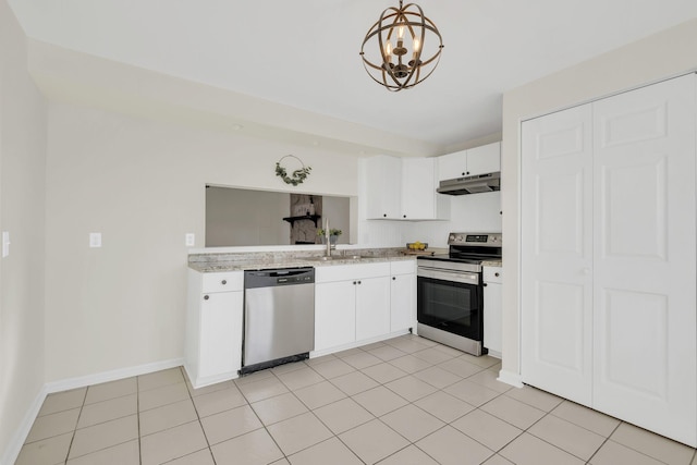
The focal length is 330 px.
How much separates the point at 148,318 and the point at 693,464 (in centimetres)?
364

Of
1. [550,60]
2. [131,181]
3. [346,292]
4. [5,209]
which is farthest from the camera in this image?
[346,292]

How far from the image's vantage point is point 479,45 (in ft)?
6.64

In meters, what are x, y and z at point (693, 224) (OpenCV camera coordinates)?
(1.88, -0.04, 1.80)

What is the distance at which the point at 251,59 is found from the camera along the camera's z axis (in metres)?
2.18

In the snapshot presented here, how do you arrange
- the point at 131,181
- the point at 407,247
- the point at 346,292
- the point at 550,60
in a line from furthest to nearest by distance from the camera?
the point at 407,247 → the point at 346,292 → the point at 131,181 → the point at 550,60

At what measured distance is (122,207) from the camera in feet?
8.71

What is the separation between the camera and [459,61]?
7.25 ft

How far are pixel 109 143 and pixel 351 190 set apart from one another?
2.39 metres

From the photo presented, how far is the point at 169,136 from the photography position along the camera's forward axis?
9.34 feet

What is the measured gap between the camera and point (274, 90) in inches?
103

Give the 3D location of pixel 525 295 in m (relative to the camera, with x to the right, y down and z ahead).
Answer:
(1.36, 0.48, 2.54)

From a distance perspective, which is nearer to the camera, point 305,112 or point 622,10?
point 622,10

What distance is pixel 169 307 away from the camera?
2.86 meters

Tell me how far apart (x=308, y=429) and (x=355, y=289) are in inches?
58.7

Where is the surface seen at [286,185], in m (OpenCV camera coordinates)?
(-0.65, -0.49, 3.49)

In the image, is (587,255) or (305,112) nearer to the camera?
(587,255)

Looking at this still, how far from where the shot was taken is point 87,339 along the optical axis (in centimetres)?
254

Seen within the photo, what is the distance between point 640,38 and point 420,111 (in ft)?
5.10

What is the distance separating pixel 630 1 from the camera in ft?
5.40

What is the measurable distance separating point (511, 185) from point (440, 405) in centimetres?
171

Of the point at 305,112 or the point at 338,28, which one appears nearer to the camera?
the point at 338,28

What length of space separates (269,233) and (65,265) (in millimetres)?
1831
